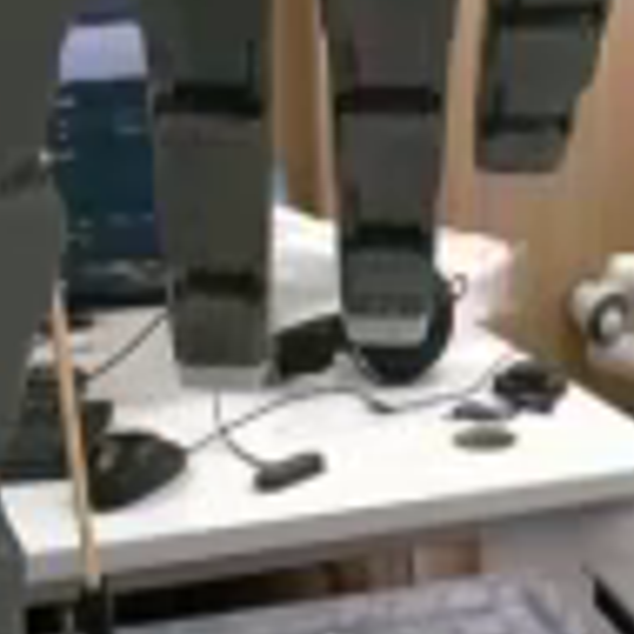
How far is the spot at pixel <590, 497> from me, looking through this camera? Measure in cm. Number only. 75.1
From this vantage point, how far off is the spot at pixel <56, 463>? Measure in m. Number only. 0.821
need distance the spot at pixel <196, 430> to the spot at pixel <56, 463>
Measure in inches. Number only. 6.1
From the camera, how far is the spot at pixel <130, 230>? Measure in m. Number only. 1.020
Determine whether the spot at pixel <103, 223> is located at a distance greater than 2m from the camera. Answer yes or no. No.
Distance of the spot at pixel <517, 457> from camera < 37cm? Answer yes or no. No.
